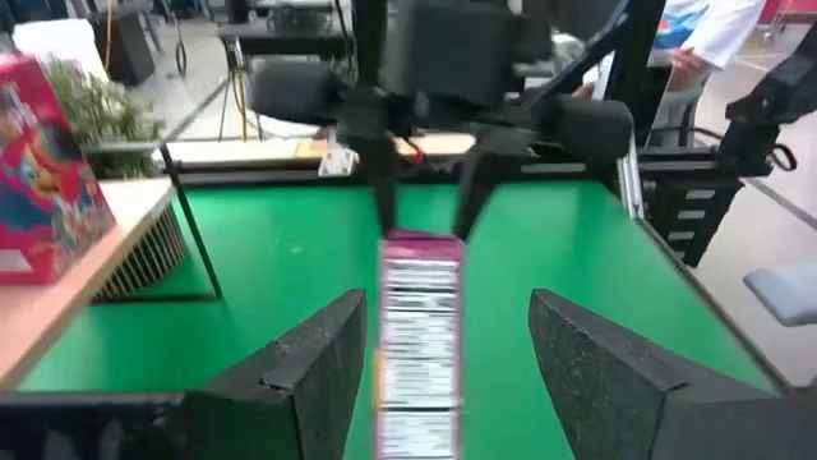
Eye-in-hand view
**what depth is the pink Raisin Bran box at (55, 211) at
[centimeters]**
25.4 cm

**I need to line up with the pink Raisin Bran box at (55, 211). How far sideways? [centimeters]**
left by 23.2 cm

